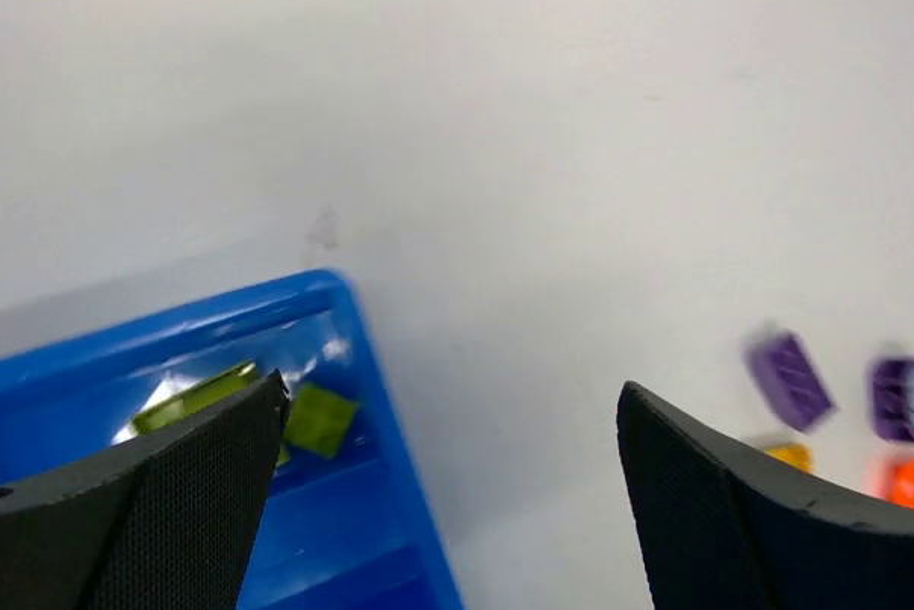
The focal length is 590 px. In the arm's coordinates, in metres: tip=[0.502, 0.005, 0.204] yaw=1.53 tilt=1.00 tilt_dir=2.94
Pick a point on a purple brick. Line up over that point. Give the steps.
Purple brick: at (787, 380)
Spot straight below the gripper: (396, 386)
Offset right in the picture ≈ 0.270 m
Offset up in the picture ≈ 0.005 m
Picture right, in the arm's axes = (cos(yaw), sin(yaw)) = (cos(1.53), sin(1.53)) = (0.041, 0.999)
Picture up, in the arm's axes = (-sin(yaw), cos(yaw)) = (-0.999, 0.041)
Move = offset right × picture right + offset up × picture up = 0.270 × (0.041, 0.999) + 0.005 × (-0.999, 0.041) = (0.006, 0.270) m
Target = tip + move = (0.502, 0.005) + (0.006, 0.270) = (0.508, 0.275) m
Distance to move = √(0.006² + 0.270²) = 0.270 m
Lined up to begin with (within 0.02 m)? 0.270 ≥ 0.02, so no
